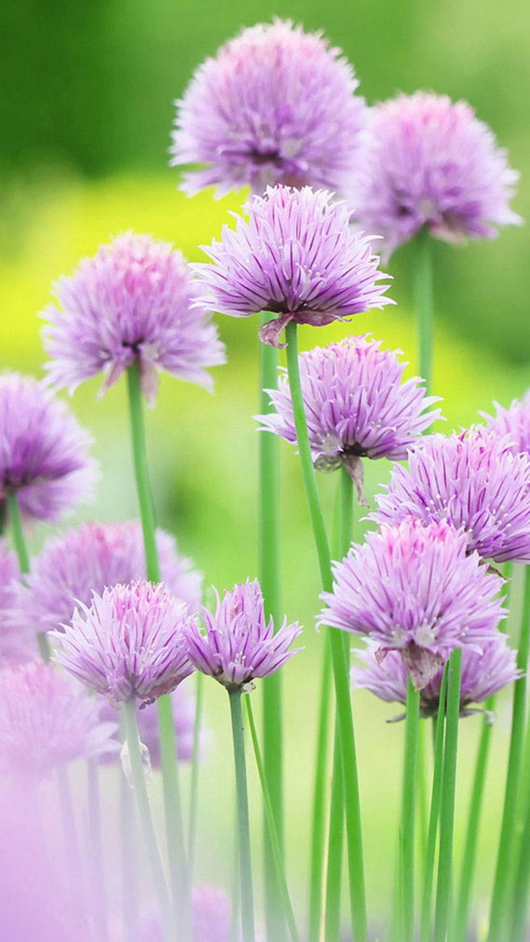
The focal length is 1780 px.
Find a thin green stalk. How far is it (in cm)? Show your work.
Location: (424, 301)
Endpoints: (422, 228), (428, 390)
Apparent span = √((428 − 422)² + (390 − 228)²) = 162 px
Real span ≈ 3.7 cm
Depth = focal length × real span ÷ apparent span = 1780 × 3.7 ÷ 162 = 40.7 cm
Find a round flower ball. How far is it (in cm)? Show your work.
Location: (291, 263)
Endpoints: (193, 267), (376, 263)
Apparent span = √((376 − 193)² + (267 − 263)²) = 183 px
Real span ≈ 3.1 cm
Depth = focal length × real span ÷ apparent span = 1780 × 3.1 ÷ 183 = 30.2 cm
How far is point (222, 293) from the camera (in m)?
0.30
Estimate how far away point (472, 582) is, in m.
0.28
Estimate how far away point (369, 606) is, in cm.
27.8
